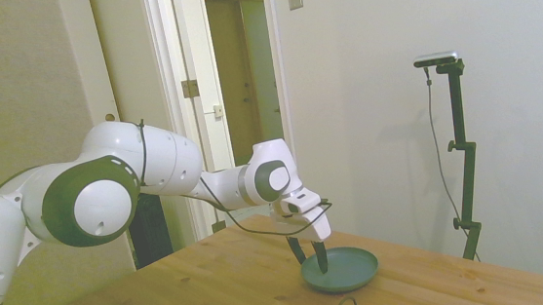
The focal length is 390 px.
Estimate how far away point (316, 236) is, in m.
0.88
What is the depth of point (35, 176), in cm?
48.2
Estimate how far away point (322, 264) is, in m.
0.93
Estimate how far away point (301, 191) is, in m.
0.91
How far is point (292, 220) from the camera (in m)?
0.94
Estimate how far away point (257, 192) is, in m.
0.80
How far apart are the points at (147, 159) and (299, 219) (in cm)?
42.4
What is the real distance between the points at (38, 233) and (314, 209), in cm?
53.0
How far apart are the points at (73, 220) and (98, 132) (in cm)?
15.7
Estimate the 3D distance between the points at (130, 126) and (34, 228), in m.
0.18
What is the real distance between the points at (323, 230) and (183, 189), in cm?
34.9
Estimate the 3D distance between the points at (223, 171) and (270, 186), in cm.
13.0
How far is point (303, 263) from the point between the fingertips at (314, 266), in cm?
4.0
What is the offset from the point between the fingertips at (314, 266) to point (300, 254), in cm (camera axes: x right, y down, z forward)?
-3.5, -2.5, 2.4
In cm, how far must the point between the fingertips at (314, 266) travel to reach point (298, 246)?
6.6
